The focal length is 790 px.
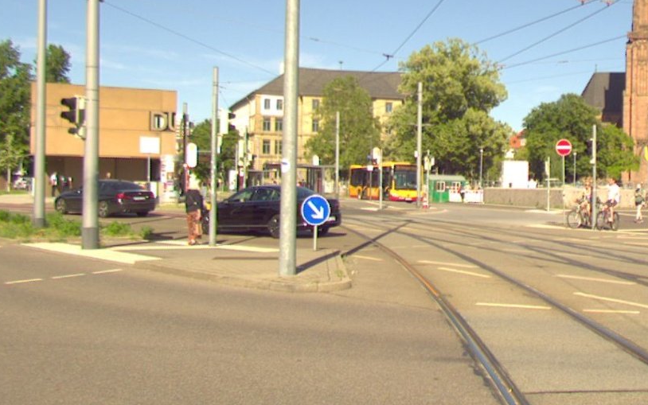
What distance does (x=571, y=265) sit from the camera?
15.1 m

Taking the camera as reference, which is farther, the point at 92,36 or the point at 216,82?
the point at 216,82

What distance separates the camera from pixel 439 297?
1055 centimetres

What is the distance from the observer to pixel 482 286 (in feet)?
38.5

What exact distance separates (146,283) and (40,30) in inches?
536

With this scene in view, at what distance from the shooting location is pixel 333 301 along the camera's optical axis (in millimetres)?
10153

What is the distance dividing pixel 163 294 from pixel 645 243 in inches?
583

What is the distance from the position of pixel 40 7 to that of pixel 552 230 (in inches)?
696

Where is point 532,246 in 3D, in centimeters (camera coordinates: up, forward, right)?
(-113, 2042, 552)

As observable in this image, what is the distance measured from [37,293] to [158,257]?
4.95 metres

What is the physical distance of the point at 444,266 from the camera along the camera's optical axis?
1452cm

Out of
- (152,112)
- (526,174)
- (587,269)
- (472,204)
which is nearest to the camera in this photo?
(587,269)

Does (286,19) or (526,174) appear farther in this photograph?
(526,174)

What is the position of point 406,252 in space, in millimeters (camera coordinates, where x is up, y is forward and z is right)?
(-1112, 18108, 1923)

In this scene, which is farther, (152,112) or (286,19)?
(152,112)

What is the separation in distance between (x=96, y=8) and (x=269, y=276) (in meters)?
8.79

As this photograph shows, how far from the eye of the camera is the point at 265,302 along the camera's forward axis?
10.4 m

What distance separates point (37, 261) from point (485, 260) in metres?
8.59

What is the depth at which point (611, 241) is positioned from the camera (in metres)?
22.4

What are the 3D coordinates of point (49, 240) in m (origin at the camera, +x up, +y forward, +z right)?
(-0.88, 20.80, -6.50)

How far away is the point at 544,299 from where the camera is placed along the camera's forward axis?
33.3ft

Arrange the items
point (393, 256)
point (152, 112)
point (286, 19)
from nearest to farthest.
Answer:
1. point (286, 19)
2. point (393, 256)
3. point (152, 112)

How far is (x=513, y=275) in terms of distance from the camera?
13150 millimetres
